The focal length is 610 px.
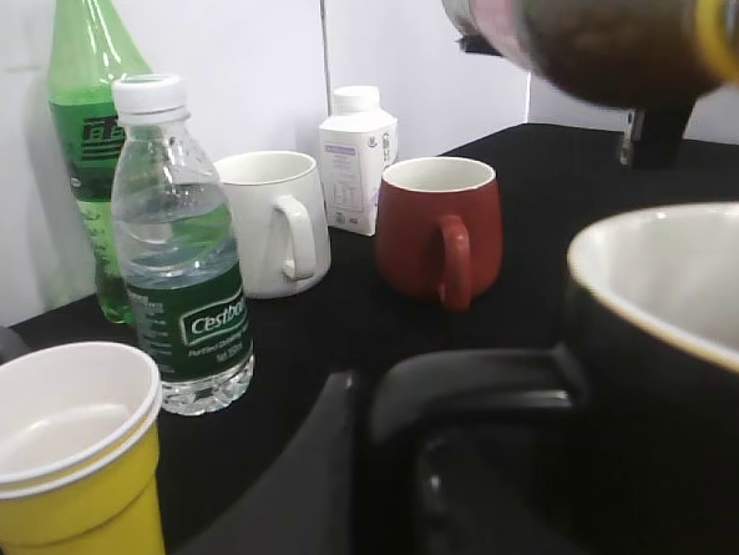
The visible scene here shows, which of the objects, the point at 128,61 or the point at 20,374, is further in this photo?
the point at 128,61

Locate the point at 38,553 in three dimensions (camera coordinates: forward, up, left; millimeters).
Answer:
(194, -86, 103)

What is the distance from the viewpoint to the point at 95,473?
0.19 meters

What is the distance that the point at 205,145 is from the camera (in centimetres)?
49.8

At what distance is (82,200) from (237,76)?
196 mm

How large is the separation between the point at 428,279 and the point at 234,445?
0.545 feet

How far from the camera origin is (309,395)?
0.33 m

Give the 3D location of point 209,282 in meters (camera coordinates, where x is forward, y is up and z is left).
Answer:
(0.294, -0.002, 0.077)

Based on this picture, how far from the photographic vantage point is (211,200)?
28.9 cm

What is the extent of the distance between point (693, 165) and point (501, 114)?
26.1 centimetres

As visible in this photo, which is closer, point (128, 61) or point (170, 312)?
point (170, 312)

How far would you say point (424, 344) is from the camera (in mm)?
370

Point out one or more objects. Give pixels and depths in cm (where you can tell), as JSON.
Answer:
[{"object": "yellow cup", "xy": [64, 463], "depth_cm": 18.3}, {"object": "small white bottle", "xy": [358, 156], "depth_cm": 50.8}, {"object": "pale mug", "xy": [276, 218], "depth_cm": 40.9}, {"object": "red mug", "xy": [443, 225], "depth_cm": 38.0}, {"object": "green bottle", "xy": [89, 114], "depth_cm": 33.9}, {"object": "water bottle", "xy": [181, 276]}]

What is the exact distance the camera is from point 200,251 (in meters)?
0.29

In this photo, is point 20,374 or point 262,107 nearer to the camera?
point 20,374

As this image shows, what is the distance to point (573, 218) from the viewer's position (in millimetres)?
536

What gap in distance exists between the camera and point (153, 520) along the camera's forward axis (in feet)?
0.73

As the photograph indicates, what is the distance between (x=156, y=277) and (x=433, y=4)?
516mm
